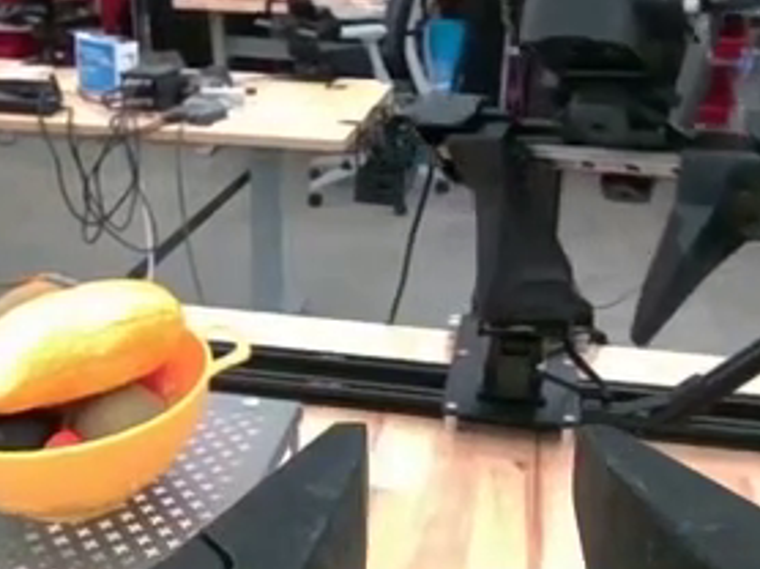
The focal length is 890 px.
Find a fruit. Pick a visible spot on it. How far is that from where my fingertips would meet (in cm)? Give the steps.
Where the fingertips would meet: pixel (477, 472), depth ≈ 11.0 cm
Fruit: pixel (88, 337), depth ≈ 42.2 cm
Forward = object depth − fingertip depth = 42.2 − 11.0 = 31.2 cm
Right of the fingertips ≈ -15.6 cm
Down from the fingertips ≈ -0.9 cm
Distance = √(forward² + right² + down²) = √(31.2² + (-15.6)² + (-0.9)²) = 34.9 cm
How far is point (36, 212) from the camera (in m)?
3.697
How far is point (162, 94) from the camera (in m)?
2.281
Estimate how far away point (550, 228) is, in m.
0.759
